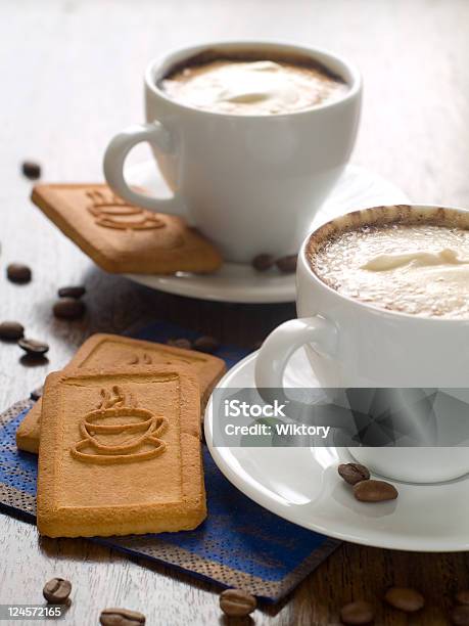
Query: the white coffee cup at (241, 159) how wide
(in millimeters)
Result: Roughly 89 millimeters.
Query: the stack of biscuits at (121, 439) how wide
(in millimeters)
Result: Roughly 69 millimeters.
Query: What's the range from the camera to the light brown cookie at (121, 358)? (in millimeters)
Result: 585 millimeters or so.
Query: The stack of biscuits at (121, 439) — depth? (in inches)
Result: Maybe 20.7 inches.
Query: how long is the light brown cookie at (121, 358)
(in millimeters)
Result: close to 78 millimeters
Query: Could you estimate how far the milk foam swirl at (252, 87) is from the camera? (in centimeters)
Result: Looks like 65.6 centimeters.
